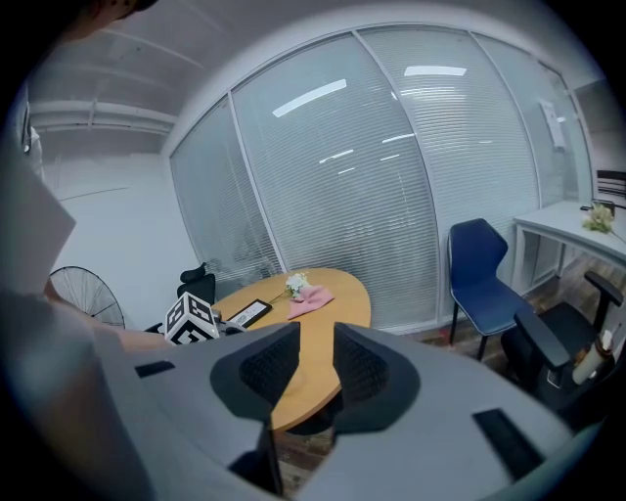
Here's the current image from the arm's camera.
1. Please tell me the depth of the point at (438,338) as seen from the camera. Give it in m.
Roughly 0.812m
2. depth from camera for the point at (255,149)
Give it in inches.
Roughly 35.3in
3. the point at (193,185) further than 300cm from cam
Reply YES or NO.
NO
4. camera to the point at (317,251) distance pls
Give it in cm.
Roughly 100.1cm
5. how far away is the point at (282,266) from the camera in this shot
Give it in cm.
Roughly 110.3cm
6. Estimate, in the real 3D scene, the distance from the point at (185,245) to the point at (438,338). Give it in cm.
Roughly 252.9cm
